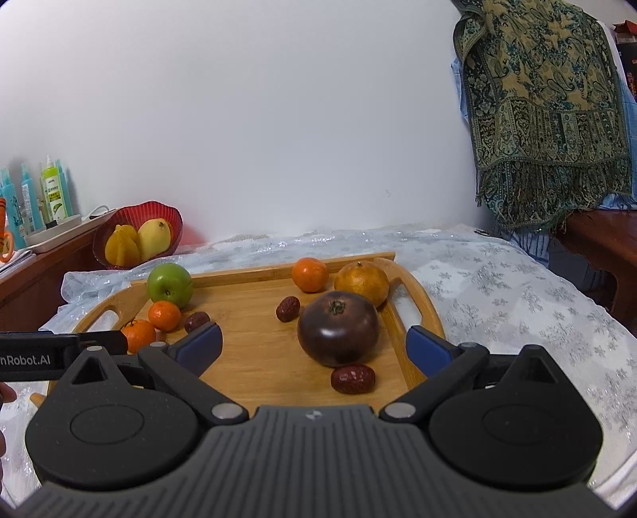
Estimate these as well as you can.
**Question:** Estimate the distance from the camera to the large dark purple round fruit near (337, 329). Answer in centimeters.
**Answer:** 20.9

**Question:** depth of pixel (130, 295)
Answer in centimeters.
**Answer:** 34.2

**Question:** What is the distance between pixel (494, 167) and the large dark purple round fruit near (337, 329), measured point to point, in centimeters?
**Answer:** 53.3

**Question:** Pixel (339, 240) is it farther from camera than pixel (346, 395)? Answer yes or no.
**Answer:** Yes

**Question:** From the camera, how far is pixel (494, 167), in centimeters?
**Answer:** 52.4

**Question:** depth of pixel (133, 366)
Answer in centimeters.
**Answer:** 7.4

